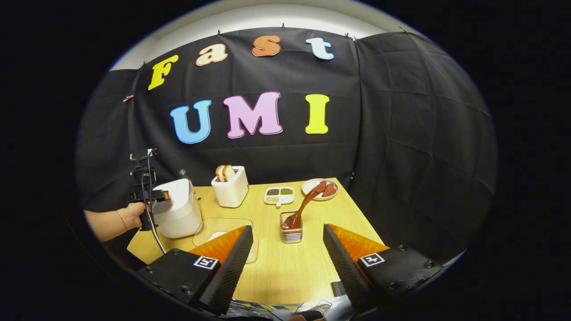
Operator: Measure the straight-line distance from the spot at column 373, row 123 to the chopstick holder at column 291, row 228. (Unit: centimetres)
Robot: About 90.5 cm.
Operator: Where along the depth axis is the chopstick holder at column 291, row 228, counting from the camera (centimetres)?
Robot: About 42.0 cm.
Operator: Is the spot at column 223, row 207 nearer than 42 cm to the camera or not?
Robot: No.
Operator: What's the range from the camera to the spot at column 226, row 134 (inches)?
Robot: About 33.0 in.
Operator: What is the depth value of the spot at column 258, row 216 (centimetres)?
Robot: About 58.8 cm.
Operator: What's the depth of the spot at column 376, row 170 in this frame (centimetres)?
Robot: About 85.3 cm.
